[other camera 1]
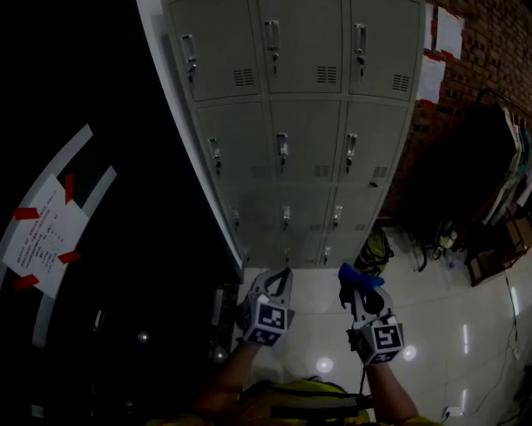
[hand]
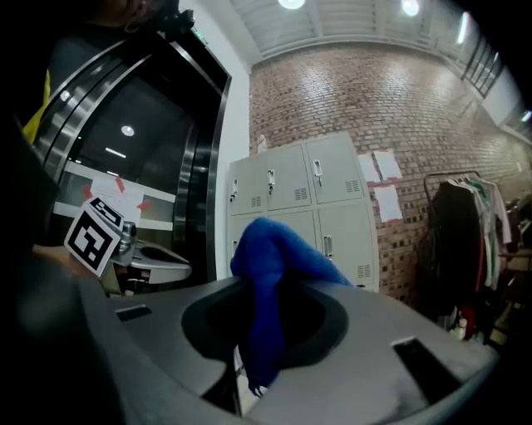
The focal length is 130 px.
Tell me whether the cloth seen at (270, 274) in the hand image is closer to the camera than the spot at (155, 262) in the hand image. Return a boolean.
true
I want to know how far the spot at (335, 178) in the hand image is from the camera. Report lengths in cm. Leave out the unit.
61.9
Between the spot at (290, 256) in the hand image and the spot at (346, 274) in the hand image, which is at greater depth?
spot at (346, 274) in the hand image
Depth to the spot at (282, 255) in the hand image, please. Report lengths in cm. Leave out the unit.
9.2
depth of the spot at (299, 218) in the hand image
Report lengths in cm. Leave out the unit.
68.1
